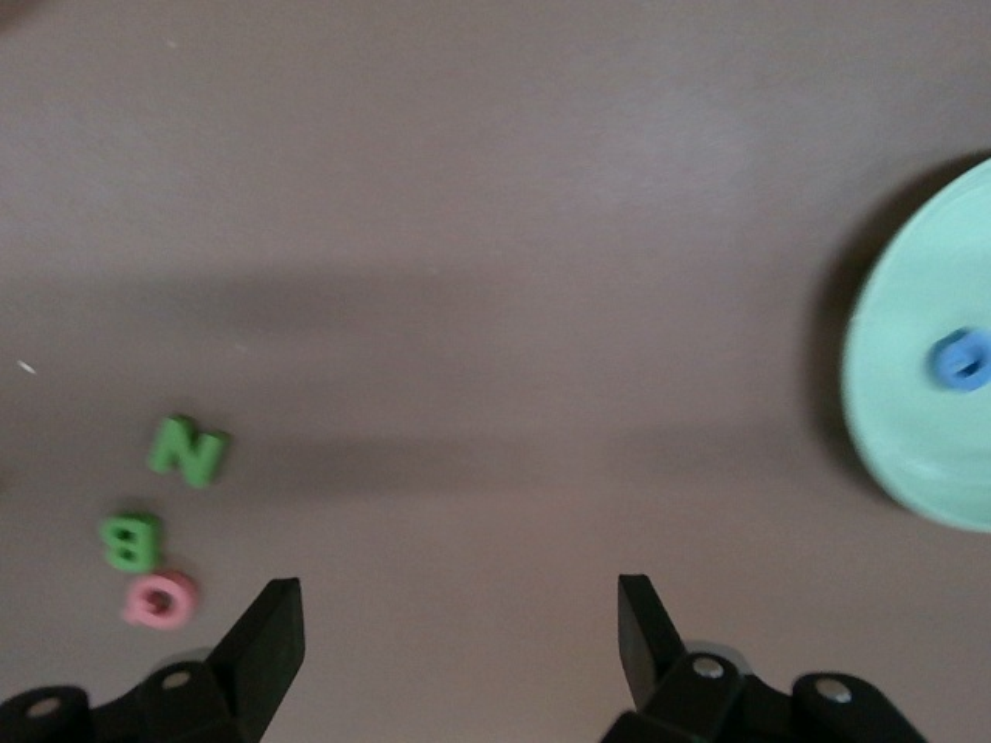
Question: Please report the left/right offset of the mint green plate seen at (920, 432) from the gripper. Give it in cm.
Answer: 23.7 cm to the right

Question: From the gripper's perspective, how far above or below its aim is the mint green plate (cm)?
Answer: 1.1 cm up

